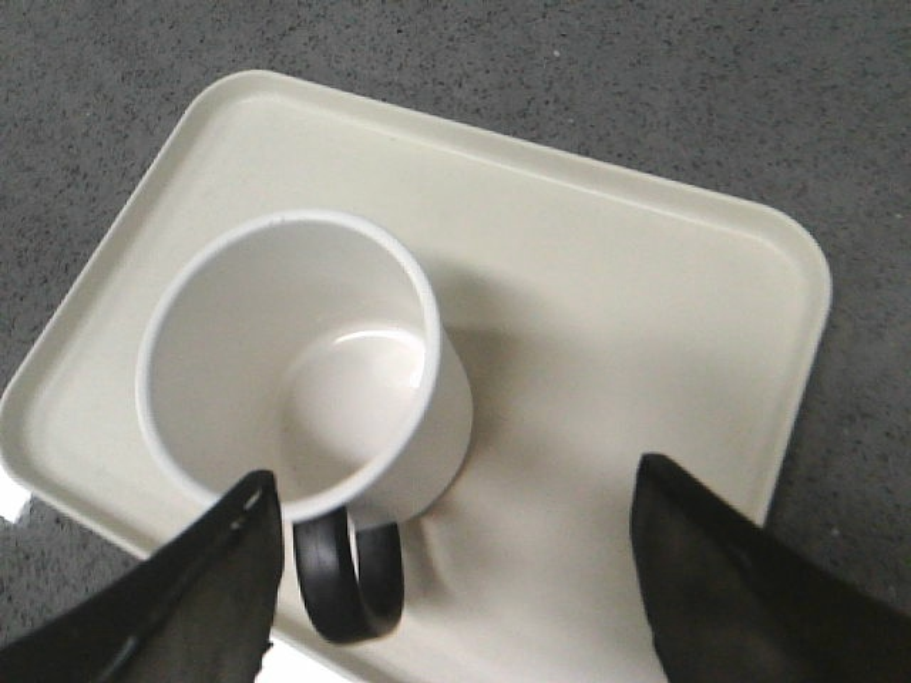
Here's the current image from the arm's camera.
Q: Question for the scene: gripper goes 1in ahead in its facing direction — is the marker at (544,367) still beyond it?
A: I can't tell, because I don't see any marker.
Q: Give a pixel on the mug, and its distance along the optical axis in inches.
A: (285,355), 11.3in
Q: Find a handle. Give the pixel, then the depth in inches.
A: (349,582), 7.5in
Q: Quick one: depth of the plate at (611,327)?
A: 11.0in
